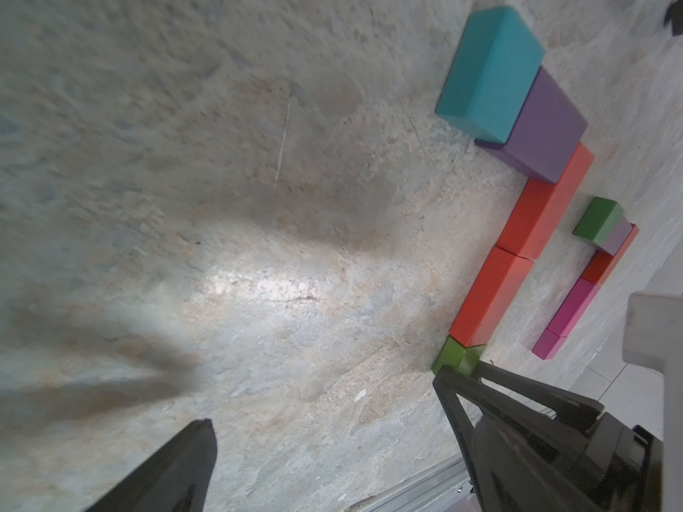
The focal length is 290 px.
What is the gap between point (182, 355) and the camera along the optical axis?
0.303 feet

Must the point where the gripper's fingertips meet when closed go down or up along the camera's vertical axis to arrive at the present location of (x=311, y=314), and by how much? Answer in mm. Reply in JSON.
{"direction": "up", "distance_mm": 32}

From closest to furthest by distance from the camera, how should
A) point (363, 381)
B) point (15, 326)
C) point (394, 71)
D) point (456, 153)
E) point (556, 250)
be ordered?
point (15, 326), point (394, 71), point (456, 153), point (363, 381), point (556, 250)

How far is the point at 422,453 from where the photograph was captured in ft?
0.857

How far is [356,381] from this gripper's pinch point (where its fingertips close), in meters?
0.060

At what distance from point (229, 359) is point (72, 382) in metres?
0.041

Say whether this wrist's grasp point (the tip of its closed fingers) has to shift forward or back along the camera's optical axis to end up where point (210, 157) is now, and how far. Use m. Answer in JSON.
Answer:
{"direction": "back", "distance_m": 0.019}

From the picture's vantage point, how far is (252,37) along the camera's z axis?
2.70 inches

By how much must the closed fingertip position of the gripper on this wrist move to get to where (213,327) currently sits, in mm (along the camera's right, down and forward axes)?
(-44, -32, 1)

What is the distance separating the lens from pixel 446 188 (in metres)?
0.126

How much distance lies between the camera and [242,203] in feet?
0.272

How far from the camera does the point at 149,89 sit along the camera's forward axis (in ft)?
0.207

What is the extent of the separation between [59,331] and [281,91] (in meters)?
0.080

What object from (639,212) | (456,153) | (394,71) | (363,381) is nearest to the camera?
(394,71)

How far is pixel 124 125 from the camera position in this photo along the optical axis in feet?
0.207

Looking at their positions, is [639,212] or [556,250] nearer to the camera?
[556,250]

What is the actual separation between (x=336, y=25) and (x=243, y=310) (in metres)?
0.083

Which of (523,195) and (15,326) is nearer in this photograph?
(15,326)

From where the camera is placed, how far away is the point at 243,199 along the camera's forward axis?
0.082 m

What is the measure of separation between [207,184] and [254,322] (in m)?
0.048

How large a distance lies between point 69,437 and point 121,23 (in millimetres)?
104

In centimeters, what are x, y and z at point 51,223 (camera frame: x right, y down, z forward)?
(-6.3, -0.7, 6.3)

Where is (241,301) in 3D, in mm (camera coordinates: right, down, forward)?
(-33, 15, 95)

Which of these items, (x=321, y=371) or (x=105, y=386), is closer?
(x=105, y=386)

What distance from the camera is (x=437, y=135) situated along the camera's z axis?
0.363 feet

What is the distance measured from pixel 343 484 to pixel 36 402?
18.9 centimetres

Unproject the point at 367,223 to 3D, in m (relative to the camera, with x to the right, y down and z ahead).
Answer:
(0.010, -0.011, 0.110)
